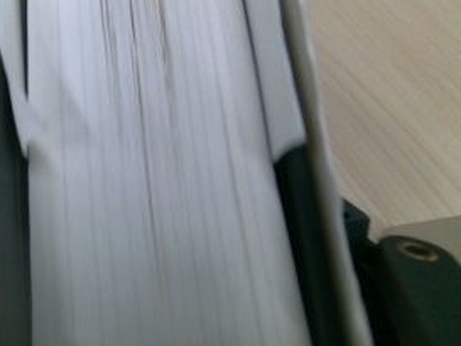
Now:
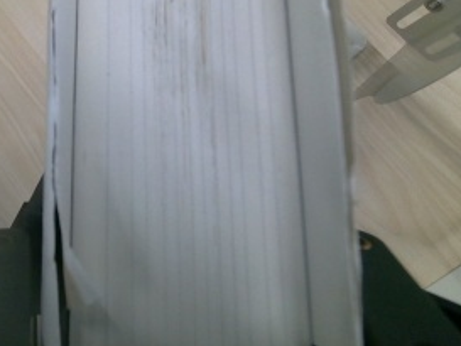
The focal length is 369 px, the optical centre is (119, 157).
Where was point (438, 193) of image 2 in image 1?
out of view
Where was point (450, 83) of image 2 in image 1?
out of view
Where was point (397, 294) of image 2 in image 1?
on the gripper
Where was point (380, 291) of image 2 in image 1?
on the gripper
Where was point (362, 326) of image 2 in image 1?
on the gripper
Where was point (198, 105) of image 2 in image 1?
out of view
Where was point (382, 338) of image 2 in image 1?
on the gripper
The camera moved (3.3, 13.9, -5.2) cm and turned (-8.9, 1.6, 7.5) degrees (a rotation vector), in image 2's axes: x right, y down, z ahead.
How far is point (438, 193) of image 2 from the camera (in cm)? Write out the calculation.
Same point in image 1: out of view, so can't triangulate
Estimated depth ≈ 26.9 cm
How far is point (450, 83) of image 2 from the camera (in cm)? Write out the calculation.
Same point in image 1: out of view, so can't triangulate
Estimated depth ≈ 27.9 cm
